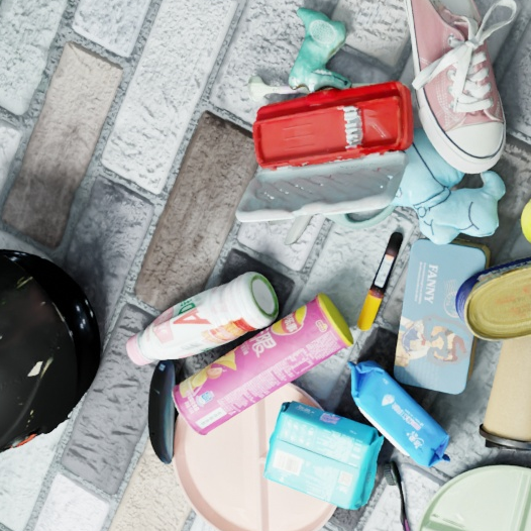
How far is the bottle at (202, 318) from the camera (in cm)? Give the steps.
Edges: (127, 356), (274, 291)
Physical span across the line of sight ≈ 19.4 cm
Span in the image = √((274 − 127)² + (356 − 291)²) = 161 px
Focal length ≈ 930 px
Depth = focal length × physical span ÷ span in the image = 930 × 19.4 ÷ 161 = 112.1 cm
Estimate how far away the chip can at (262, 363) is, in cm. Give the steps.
Edges: (182, 417), (342, 316)
Physical span across the line of sight ≈ 22.0 cm
Span in the image = √((342 − 182)² + (417 − 316)²) = 189 px
Depth = focal length × physical span ÷ span in the image = 930 × 22.0 ÷ 189 = 108.3 cm
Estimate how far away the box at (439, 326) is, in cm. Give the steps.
Edges: (451, 243), (427, 389)
Physical span across the line of sight ≈ 16.6 cm
Span in the image = √((451 − 427)² + (389 − 243)²) = 148 px
Depth = focal length × physical span ÷ span in the image = 930 × 16.6 ÷ 148 = 104.3 cm
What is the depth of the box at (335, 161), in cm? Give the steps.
Edges: (252, 139), (412, 139)
Physical span across the line of sight ≈ 17.4 cm
Span in the image = 412 − 252 = 160 px
Depth = focal length × physical span ÷ span in the image = 930 × 17.4 ÷ 160 = 101.1 cm
